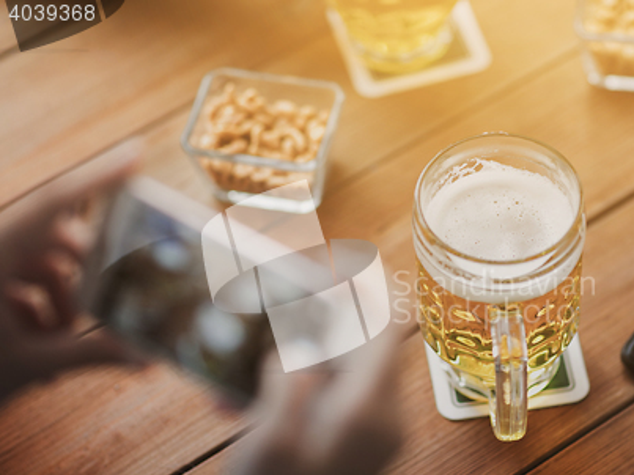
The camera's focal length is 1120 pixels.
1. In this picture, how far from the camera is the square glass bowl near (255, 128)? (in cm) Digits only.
75
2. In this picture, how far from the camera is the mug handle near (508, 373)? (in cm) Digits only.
57
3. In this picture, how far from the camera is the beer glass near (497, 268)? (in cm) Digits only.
57
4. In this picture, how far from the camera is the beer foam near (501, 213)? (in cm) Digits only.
62
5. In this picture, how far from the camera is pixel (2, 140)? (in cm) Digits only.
79
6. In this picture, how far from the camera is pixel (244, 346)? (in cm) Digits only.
71
